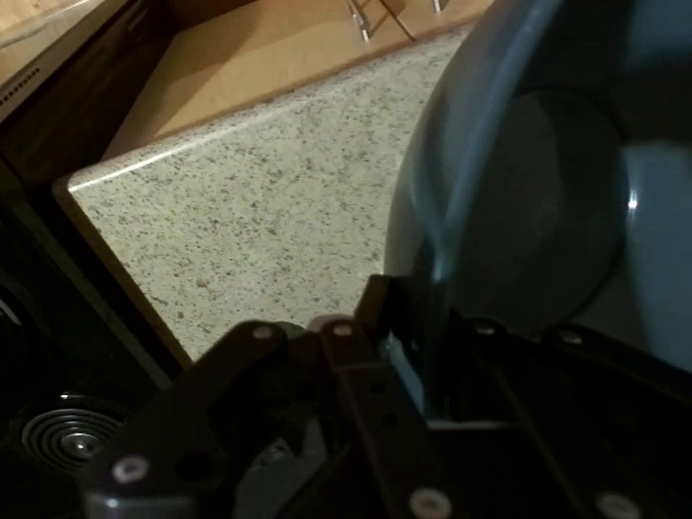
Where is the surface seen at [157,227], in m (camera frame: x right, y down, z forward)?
(-0.202, -0.035, 0.553)

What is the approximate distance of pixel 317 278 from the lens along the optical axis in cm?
61.9

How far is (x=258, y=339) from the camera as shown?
0.392ft

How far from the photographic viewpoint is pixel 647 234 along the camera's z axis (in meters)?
0.24

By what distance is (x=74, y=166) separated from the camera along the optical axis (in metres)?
0.58

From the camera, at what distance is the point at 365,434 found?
0.09 meters

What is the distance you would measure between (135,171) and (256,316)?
227 millimetres

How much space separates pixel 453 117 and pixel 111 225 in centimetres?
49.8

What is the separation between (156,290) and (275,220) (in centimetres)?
16.8

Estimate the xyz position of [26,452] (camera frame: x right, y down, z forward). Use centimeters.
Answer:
(-41.7, 25.2, 66.0)

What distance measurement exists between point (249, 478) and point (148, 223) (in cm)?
49.5

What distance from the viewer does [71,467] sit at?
689mm

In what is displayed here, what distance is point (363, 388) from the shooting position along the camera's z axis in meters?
0.10

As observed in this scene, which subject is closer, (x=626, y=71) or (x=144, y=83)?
(x=626, y=71)

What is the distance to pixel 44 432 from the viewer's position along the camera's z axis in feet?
2.10

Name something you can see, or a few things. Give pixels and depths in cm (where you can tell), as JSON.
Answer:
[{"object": "bowl", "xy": [544, 187]}, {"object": "black stove", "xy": [76, 432], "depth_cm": 64.6}]

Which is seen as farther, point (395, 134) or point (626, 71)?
point (395, 134)

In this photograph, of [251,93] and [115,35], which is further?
[115,35]
